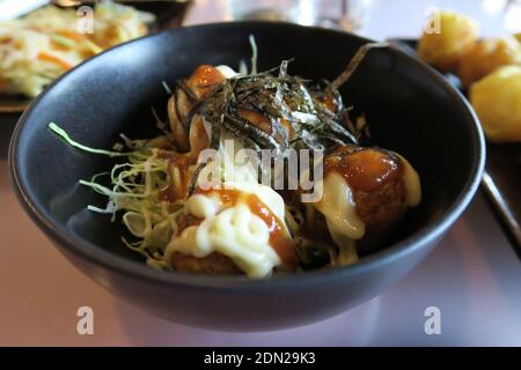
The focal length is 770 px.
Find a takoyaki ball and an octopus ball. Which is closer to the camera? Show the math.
Takoyaki ball: at (376, 190), depth: about 26.3 cm
Octopus ball: at (447, 39), depth: about 38.6 cm
Comparison: 26.3 < 38.6
Closer: takoyaki ball
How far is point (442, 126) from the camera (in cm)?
28.0
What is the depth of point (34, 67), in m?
0.38
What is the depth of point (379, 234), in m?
0.27
